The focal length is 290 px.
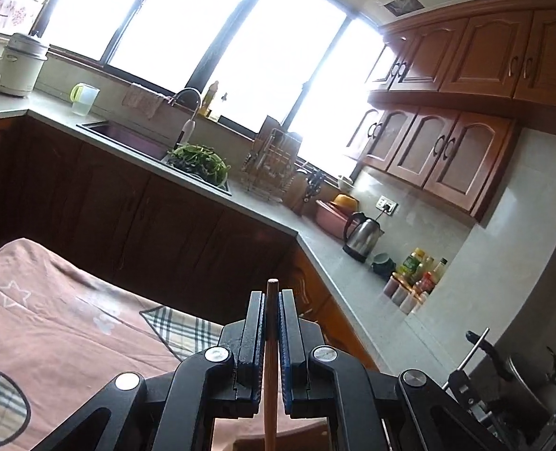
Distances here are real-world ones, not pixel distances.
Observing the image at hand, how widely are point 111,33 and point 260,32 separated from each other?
1.039 meters

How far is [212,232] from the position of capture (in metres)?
1.301

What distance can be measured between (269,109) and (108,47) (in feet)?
4.016

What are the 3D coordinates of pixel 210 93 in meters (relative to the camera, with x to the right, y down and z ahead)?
(-0.398, -0.792, 1.583)

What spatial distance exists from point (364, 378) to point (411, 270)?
1.391 meters

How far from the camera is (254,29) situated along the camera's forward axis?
1.660m

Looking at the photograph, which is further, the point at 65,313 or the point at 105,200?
the point at 105,200

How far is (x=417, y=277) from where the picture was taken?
4.088 feet

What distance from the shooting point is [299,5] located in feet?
5.400

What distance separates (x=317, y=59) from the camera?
6.001 feet

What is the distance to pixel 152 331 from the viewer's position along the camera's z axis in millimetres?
439

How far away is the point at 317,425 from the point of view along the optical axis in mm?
214

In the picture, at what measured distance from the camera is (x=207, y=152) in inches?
57.36

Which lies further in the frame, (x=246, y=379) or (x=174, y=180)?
(x=174, y=180)

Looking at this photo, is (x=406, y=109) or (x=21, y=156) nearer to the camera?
(x=21, y=156)

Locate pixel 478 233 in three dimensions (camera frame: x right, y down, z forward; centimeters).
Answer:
(72.2, 2.8, 87.1)

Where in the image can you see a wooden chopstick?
(269, 387)

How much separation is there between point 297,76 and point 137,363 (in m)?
1.974
